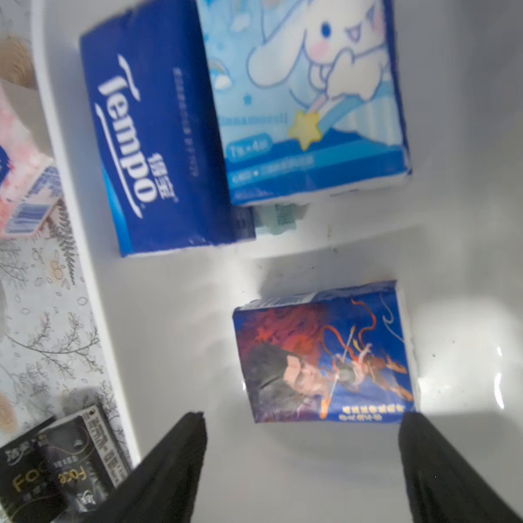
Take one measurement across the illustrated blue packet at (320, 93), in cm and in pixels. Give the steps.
Real size ≈ 4.9 cm
Opposite edges: (216, 105), (397, 85)
Size in pixels = √((397 − 216)² + (105 − 85)²) = 182 px
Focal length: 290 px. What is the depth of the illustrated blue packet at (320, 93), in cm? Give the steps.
Distance from the camera = focal length × real size / size in pixels = 290 × 4.9 / 182 = 7.8 cm
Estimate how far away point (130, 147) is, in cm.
9.5
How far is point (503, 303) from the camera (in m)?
0.125
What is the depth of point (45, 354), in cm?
23.1
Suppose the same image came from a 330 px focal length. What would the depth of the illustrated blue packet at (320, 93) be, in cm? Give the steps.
Distance from the camera = focal length × real size / size in pixels = 330 × 4.9 / 182 = 8.9 cm
